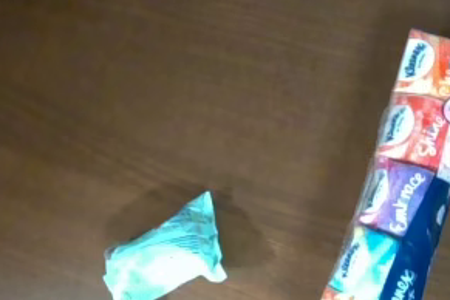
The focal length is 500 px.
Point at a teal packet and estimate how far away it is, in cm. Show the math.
Location: (170, 255)
Edge pixels: (108, 287), (217, 235)
Apparent size = sqrt((217 - 108)^2 + (287 - 235)^2) = 121 px
Actual size: about 10.6 cm
Distance = focal length * actual size / apparent size = 500 * 10.6 / 121 = 43.8 cm
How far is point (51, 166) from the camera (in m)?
0.507
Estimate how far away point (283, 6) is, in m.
0.481
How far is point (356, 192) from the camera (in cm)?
44.2
